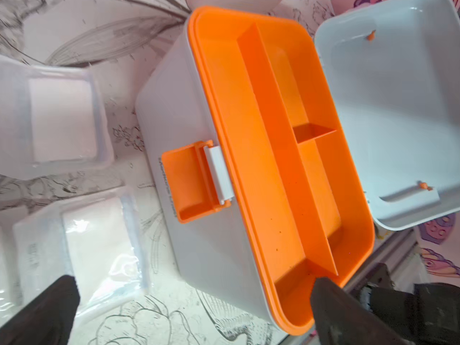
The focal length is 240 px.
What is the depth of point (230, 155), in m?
0.158
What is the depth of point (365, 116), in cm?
27.5
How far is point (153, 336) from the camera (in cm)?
23.1
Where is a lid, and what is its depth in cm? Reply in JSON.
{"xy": [433, 157], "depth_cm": 24.9}
